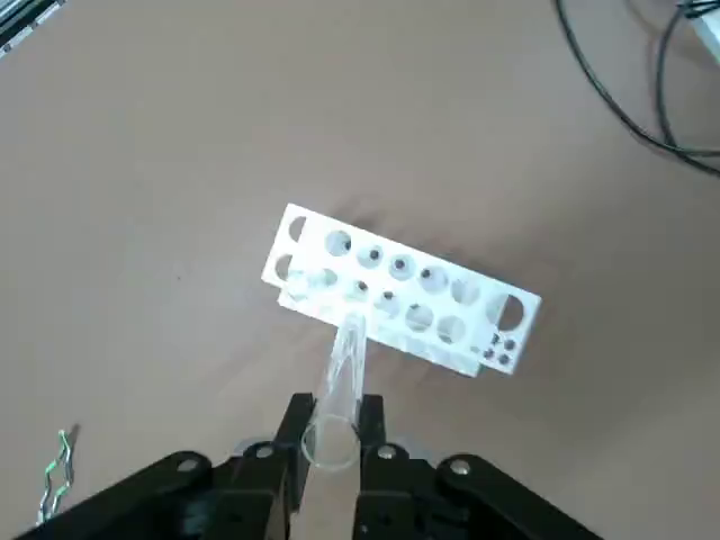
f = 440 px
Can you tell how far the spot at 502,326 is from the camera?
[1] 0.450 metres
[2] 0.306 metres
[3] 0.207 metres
1
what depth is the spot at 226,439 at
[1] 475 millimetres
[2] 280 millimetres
1
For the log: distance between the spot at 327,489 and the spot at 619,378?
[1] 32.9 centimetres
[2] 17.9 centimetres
1
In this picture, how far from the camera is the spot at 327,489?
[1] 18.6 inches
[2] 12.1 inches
1
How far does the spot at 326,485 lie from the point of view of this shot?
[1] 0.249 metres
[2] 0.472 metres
2
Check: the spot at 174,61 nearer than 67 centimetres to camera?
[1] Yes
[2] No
1
